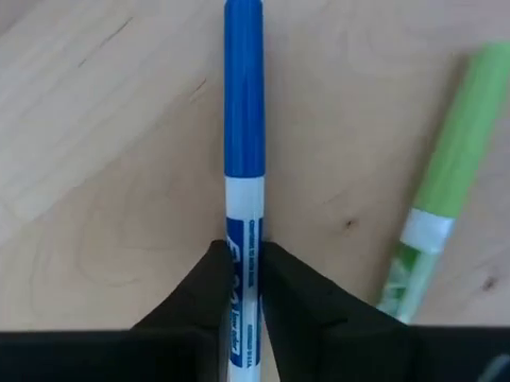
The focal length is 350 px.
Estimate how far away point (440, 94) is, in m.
0.08
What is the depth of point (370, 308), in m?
0.06
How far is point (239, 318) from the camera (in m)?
0.10
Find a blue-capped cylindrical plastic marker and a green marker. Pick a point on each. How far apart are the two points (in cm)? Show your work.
Blue-capped cylindrical plastic marker: pixel (244, 96), depth ≈ 8.0 cm
Green marker: pixel (495, 63), depth ≈ 7.9 cm
Difference in the image plane ≈ 5.9 cm
Depth difference = 8.0 - 7.9 = 0.1 cm
Total distance = √(difference in the image plane² + depth difference²) = √(5.9² + 0.1²) = 5.9 cm
